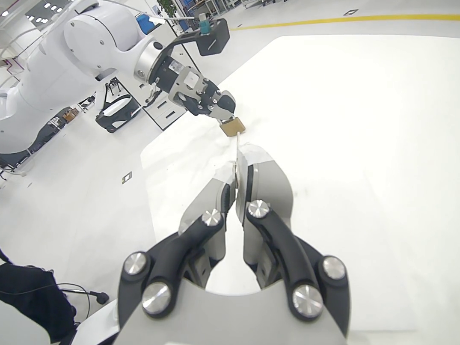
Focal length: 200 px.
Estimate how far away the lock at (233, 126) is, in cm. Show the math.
Real size ≈ 4.3 cm
Opposite edges: (223, 131), (242, 123)
Size in the image = sqrt((242 - 223)^2 + (131 - 123)^2) = 21 px
Depth = focal length * real size / size in the image = 200 * 4.3 / 21 = 41.0 cm
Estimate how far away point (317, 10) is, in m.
2.76
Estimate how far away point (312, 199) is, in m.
0.26
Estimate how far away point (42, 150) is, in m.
5.25
